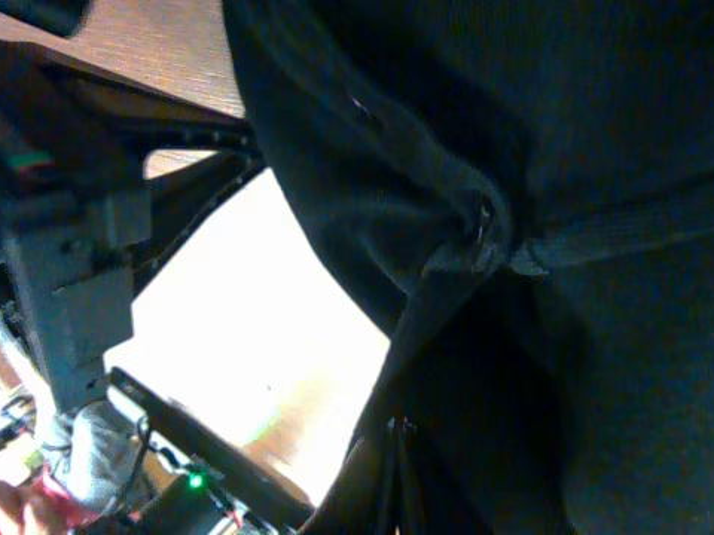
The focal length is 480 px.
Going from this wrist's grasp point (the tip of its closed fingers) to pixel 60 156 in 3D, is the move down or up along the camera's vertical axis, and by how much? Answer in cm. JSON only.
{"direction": "up", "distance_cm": 5.7}

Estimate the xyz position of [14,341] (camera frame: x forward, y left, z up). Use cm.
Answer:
(12.9, 8.6, -1.9)

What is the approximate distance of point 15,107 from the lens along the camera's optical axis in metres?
0.110

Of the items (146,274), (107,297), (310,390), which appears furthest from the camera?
(310,390)

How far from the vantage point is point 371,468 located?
7.0 centimetres

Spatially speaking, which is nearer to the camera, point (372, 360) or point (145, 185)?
point (145, 185)

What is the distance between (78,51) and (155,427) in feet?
1.273

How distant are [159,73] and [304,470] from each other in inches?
11.79

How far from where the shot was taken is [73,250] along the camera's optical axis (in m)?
0.100

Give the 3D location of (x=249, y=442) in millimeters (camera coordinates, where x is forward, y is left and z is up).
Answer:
(432, 93, -154)

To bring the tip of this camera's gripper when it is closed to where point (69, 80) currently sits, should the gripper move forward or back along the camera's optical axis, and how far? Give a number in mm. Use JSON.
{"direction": "forward", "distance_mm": 32}

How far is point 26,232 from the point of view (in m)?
0.091

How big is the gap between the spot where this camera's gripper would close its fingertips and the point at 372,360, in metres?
0.146

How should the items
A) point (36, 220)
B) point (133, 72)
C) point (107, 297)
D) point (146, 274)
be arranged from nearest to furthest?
point (36, 220) < point (107, 297) < point (146, 274) < point (133, 72)

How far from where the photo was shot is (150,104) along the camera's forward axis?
0.459 feet

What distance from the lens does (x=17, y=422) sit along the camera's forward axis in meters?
1.803

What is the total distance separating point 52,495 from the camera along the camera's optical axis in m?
1.539

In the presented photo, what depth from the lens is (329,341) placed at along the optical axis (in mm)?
257

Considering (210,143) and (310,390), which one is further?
(310,390)

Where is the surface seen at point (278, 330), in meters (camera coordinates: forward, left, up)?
(0.285, 0.044, -0.037)

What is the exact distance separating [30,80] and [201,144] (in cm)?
4.5

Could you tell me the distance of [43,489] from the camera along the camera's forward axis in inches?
61.29

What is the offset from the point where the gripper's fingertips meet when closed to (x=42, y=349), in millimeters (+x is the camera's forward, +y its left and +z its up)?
(14, 75, 17)

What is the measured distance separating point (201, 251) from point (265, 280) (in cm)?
5.3

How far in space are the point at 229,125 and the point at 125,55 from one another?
0.362ft

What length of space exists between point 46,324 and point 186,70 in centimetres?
14.4
